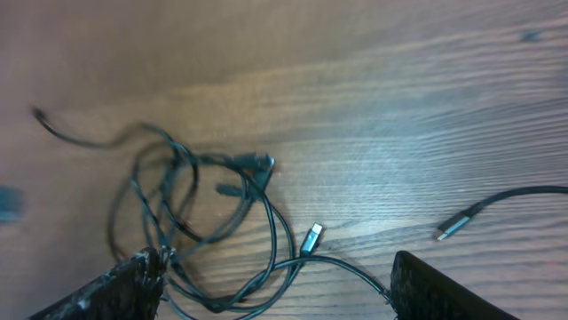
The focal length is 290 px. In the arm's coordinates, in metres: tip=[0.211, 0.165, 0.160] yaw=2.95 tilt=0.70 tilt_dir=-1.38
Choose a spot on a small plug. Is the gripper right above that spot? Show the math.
Small plug: at (311, 243)
Going straight down, the gripper lands at: (339, 237)
Gap right in the image ≈ -0.025 m
Gap up in the image ≈ -0.005 m
Image right, in the arm's axes = (cos(yaw), sin(yaw)) = (cos(2.95), sin(2.95)) = (-0.982, 0.190)
Image up, in the arm's axes = (-sin(yaw), cos(yaw)) = (-0.190, -0.982)
Move = gap right × image right + gap up × image up = -0.025 × (-0.982, 0.190) + (-0.005) × (-0.190, -0.982) = (0.026, 0.000) m
New position = tip + move = (0.211, 0.165) + (0.026, 0.000) = (0.237, 0.165) m
Distance to move = √(0.026² + 0.000²) = 0.026 m
Lined up (within 0.02 m)? 0.026 ≥ 0.02, so no
